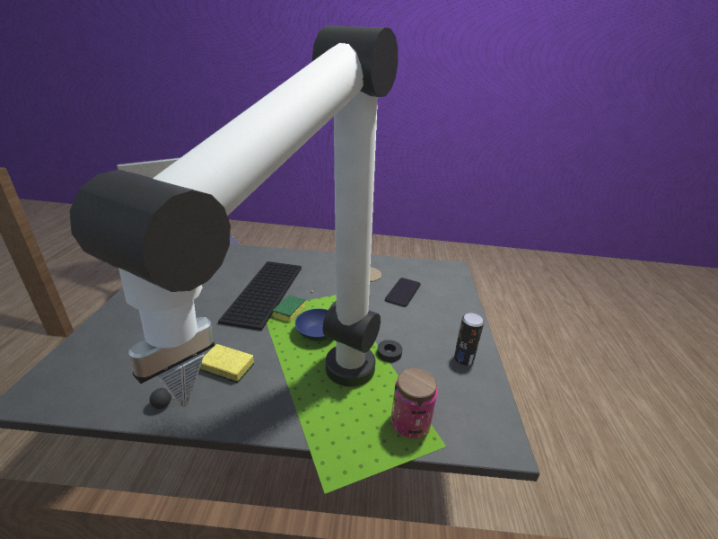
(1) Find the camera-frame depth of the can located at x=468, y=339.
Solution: 94.9 cm
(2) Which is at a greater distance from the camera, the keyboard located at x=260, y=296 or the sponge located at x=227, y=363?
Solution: the keyboard
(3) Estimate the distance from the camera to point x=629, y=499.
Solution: 140.2 cm
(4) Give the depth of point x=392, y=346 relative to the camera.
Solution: 102.6 cm
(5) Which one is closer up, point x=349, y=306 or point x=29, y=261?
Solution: point x=349, y=306
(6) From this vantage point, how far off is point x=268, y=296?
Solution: 119.7 cm
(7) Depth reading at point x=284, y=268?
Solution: 135.0 cm
